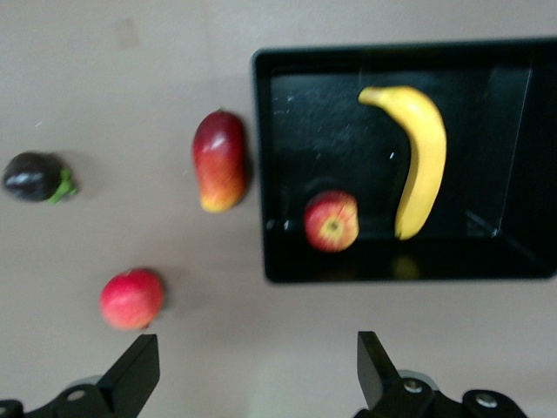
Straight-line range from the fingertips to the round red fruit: 13 inches.
